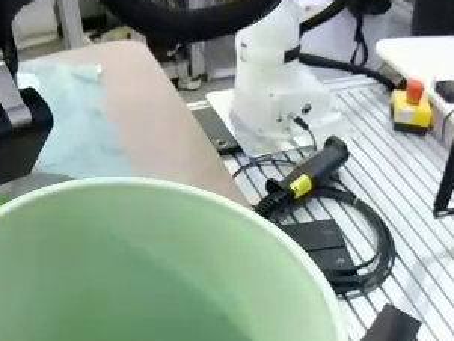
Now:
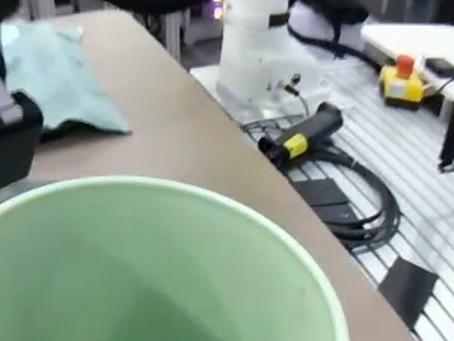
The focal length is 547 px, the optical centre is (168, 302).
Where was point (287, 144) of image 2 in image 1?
[292, 185]
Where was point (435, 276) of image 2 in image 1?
[419, 322]
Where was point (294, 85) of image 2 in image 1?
[305, 115]
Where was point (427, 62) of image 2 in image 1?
[437, 86]
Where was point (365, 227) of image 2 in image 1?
[360, 272]
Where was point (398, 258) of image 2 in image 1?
[388, 304]
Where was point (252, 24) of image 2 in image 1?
[264, 61]
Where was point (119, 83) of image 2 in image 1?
[135, 136]
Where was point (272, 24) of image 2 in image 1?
[285, 60]
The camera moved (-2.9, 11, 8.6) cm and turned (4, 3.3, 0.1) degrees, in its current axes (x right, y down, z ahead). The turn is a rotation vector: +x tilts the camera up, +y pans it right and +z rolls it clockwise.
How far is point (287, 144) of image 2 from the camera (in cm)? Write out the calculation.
In image 1: (292, 185)
Lens distortion: too large to triangulate
Depth ≈ 78.2 cm
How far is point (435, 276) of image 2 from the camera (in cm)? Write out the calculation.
In image 1: (419, 322)
Lens distortion: too large to triangulate
Depth ≈ 62.7 cm
